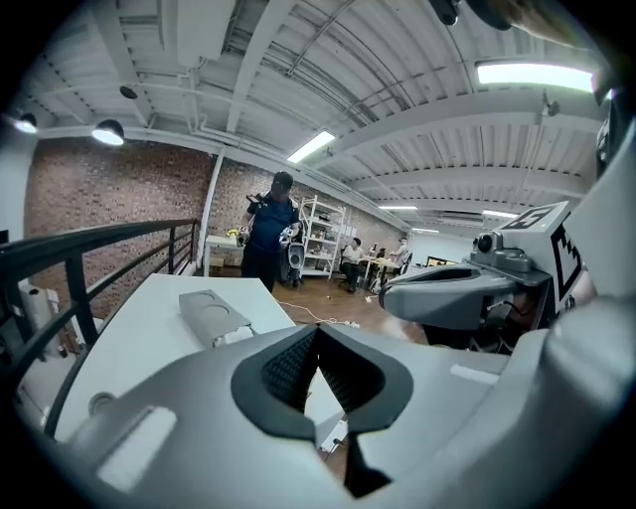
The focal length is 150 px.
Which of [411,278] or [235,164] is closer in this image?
[411,278]

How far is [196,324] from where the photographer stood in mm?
301

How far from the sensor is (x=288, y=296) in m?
2.413

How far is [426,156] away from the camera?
210.1 centimetres

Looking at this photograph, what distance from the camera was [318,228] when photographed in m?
3.777

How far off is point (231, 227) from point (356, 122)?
3001 millimetres

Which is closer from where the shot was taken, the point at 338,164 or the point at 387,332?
the point at 387,332

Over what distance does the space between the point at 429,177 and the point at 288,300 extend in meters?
3.574

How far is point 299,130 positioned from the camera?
7.545 feet

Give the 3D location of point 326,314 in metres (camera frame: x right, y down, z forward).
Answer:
(0.127, 0.910, 2.100)

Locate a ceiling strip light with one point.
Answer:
(533, 75)

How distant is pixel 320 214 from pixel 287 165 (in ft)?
4.621

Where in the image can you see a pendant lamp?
(106, 132)

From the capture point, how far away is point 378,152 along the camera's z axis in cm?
247.4

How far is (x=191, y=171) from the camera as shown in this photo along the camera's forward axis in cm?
214.9

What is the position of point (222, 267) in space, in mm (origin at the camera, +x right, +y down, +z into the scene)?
(-1874, 297, 2637)

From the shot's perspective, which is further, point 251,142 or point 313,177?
point 313,177

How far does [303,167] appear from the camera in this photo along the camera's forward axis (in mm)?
3084

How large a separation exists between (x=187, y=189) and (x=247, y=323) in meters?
3.262
